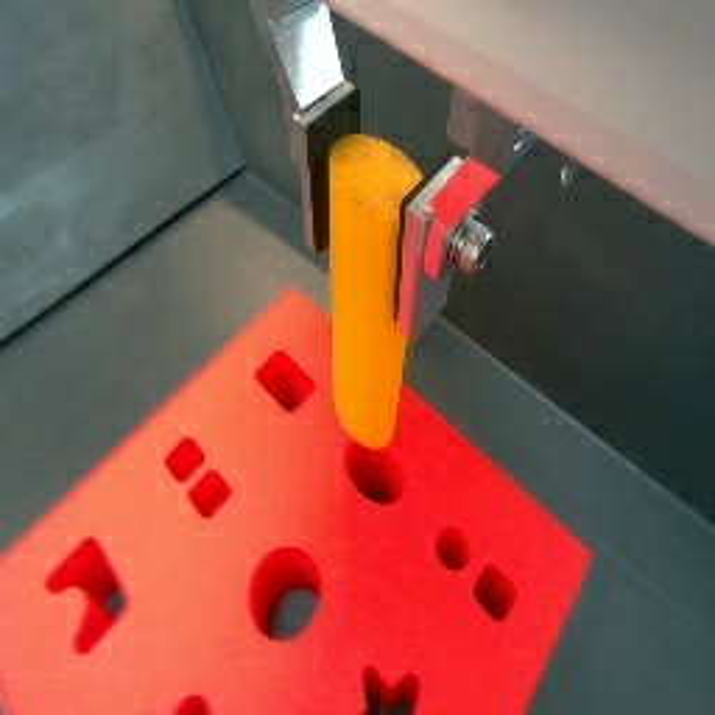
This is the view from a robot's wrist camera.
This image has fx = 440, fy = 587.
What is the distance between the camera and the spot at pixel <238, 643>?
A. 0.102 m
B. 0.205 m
B.
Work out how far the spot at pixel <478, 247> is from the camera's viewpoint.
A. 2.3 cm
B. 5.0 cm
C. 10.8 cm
C.
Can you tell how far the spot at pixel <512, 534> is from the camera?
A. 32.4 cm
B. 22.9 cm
B.
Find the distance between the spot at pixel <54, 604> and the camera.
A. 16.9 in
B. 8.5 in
B.
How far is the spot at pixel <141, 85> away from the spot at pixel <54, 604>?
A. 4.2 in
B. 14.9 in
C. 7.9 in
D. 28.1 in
B.
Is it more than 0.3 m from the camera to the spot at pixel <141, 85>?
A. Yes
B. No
A.
